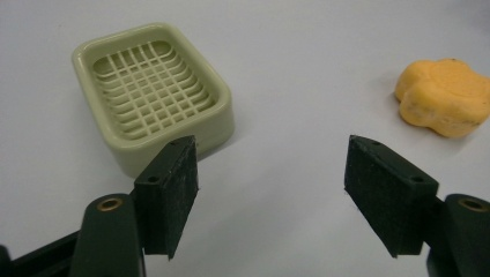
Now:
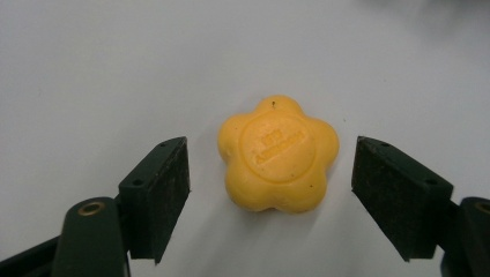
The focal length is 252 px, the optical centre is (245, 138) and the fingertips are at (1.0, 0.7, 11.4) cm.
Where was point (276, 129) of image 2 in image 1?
[456, 71]
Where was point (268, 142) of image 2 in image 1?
[450, 76]
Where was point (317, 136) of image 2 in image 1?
[485, 83]
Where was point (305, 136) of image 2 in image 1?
[477, 80]
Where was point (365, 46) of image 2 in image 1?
out of view
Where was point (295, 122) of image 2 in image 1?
[468, 72]
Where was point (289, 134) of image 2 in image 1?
[465, 76]
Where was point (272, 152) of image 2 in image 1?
[453, 81]
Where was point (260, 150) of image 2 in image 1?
[445, 78]
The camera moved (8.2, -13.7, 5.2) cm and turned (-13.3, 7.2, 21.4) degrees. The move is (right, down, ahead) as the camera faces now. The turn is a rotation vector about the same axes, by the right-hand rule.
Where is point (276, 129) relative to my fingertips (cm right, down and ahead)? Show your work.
Same point in image 1: (456, 71)
Lens distortion: small
With the camera's turn undone = (456, 71) rotated by (13.3, -7.2, -21.4) degrees = (380, -59)
Parallax in y = -59 - 129 = -188 px
Pixels from centre = -59 - 138 = -197 px
Depth = (focal length * move down - pixels from centre * move ahead) / parallax = (252 * (-13.7) - (-197) * 5.2) / (-188) = (-3452.4 - (-1024.4)) / (-188) = -2428 / (-188) = 12.9 cm
Right of the camera = (x - centre x) * depth / focal length = (276 - 245) * 12.9 / 252 = 1.6 cm
Down from the camera = (y - centre y) * depth / focal length = (129 - 138) * 12.9 / 252 = -0.5 cm
From the fingertips = (right, down, depth) - fingertips = (1.6, -0.5, 12.9) - (1.0, 0.7, 11.4) = (0.6, -1.2, 1.5) cm
Is that point where the fingertips would close? no
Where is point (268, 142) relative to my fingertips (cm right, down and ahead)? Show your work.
Same point in image 1: (450, 76)
Lens distortion: small
With the camera's turn undone = (450, 76) rotated by (13.3, -7.2, -21.4) degrees = (376, -52)
Parallax in y = -52 - 142 = -194 px
Pixels from centre = -52 - 138 = -190 px
Depth = (focal length * move down - pixels from centre * move ahead) / parallax = (252 * (-13.7) - (-190) * 5.2) / (-194) = (-3452.4 - (-988)) / (-194) = -2464.4 / (-194) = 12.7 cm
Right of the camera = (x - centre x) * depth / focal length = (268 - 245) * 12.7 / 252 = 1.2 cm
Down from the camera = (y - centre y) * depth / focal length = (142 - 138) * 12.7 / 252 = 0.2 cm
From the fingertips = (right, down, depth) - fingertips = (1.2, 0.2, 12.7) - (1.0, 0.7, 11.4) = (0.2, -0.5, 1.3) cm
Is that point where the fingertips would close? maybe
